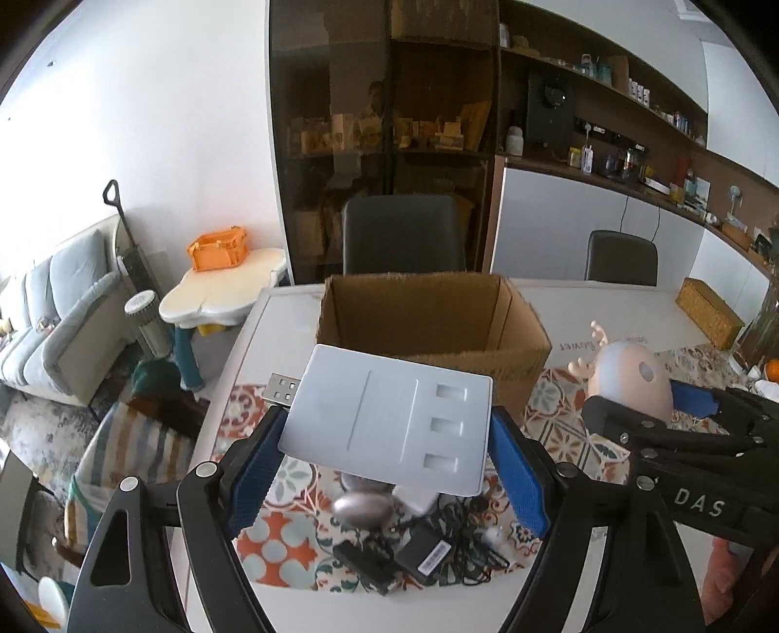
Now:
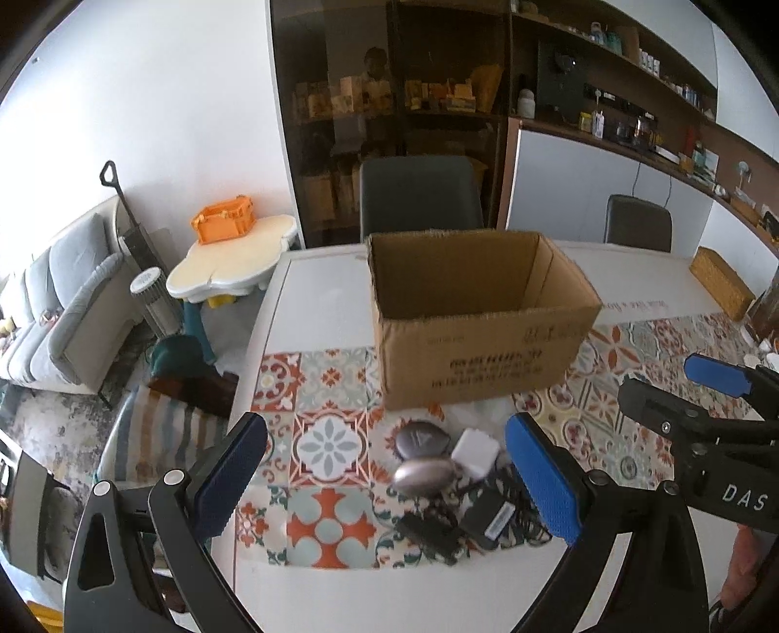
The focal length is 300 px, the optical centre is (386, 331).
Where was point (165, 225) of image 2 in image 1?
[163, 248]
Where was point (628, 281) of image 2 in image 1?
[606, 318]
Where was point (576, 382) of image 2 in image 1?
[536, 424]
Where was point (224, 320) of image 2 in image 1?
[213, 348]
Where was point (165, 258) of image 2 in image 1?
[161, 281]
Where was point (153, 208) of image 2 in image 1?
[152, 230]
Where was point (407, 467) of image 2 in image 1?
[347, 498]
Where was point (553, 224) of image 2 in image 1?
[539, 261]
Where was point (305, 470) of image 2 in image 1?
hidden
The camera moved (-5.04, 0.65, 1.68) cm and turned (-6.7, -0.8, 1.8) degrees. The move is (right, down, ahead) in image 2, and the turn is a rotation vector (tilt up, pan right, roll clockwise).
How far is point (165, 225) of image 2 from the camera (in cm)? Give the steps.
In image 1: (163, 248)
Lens distortion: too large to triangulate
Estimated depth ~ 132.1 cm
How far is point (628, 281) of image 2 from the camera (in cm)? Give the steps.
In image 1: (606, 318)
Lens distortion: too large to triangulate
Estimated depth ~ 51.7 cm
